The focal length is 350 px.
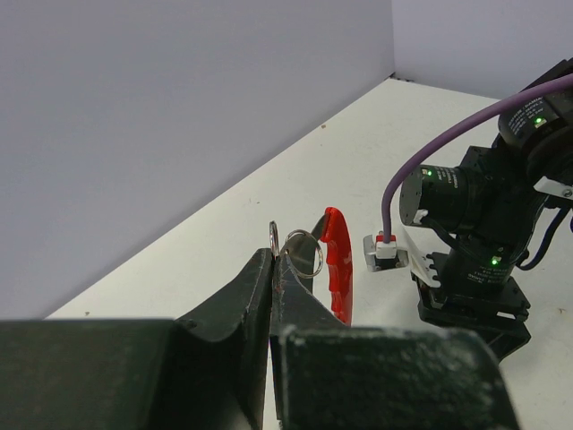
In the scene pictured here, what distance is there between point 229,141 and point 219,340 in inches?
28.31

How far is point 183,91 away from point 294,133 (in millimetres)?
292

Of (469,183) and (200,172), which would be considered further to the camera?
(200,172)

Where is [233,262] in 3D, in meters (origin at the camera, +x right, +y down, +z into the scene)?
(-0.090, 0.075, 0.615)

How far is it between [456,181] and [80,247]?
0.612m

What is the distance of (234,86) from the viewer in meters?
0.683

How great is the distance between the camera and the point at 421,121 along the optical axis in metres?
0.768

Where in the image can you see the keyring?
(319, 253)

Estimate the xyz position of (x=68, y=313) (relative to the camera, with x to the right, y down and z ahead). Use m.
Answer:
(-0.390, 0.169, 0.628)

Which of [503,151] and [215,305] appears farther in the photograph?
[503,151]

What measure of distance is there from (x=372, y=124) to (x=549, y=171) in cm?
58.2

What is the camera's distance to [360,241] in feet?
1.887

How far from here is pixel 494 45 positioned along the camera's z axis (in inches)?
29.34

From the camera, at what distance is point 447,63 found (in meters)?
0.849

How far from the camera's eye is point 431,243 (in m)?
0.537

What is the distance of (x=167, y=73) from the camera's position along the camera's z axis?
23.34 inches

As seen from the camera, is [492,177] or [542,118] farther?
[492,177]

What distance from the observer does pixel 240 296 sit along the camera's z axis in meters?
0.094
